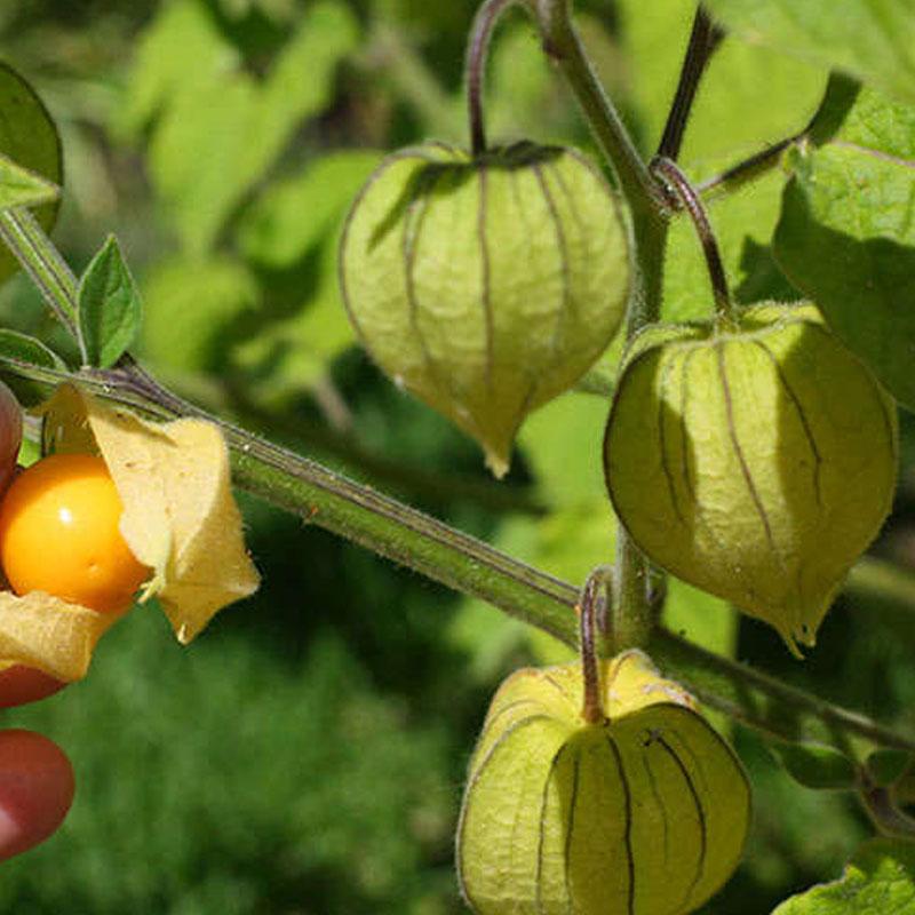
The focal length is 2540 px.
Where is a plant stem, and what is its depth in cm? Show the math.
Location: (703, 237)
Edges: (669, 159), (734, 323)
Apparent size = sqrt((734 - 669)**2 + (323 - 159)**2) = 176 px
True size ~ 2.1 cm
Distance = focal length * true size / apparent size = 2540 * 2.1 / 176 = 30.3 cm
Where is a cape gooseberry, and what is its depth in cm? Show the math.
Location: (752, 461)
Edges: (697, 327), (813, 643)
Apparent size = sqrt((813 - 697)**2 + (643 - 327)**2) = 337 px
True size ~ 4.0 cm
Distance = focal length * true size / apparent size = 2540 * 4.0 / 337 = 30.1 cm
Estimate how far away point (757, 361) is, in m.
0.30
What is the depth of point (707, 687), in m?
0.35
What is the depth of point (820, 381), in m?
0.30
